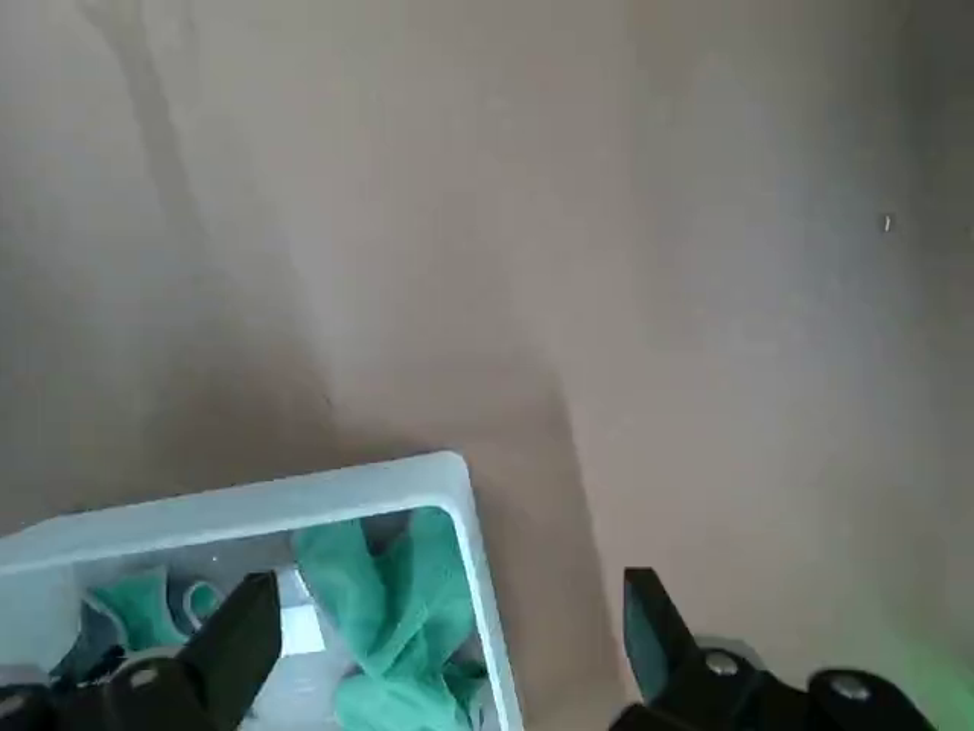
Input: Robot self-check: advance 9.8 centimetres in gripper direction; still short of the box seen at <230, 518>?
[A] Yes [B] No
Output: [A]
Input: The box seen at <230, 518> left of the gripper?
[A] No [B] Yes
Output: [B]
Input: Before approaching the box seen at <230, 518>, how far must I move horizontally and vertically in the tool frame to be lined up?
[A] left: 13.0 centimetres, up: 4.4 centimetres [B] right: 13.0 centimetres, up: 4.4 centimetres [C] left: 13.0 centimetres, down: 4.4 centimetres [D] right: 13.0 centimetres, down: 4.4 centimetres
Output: [C]
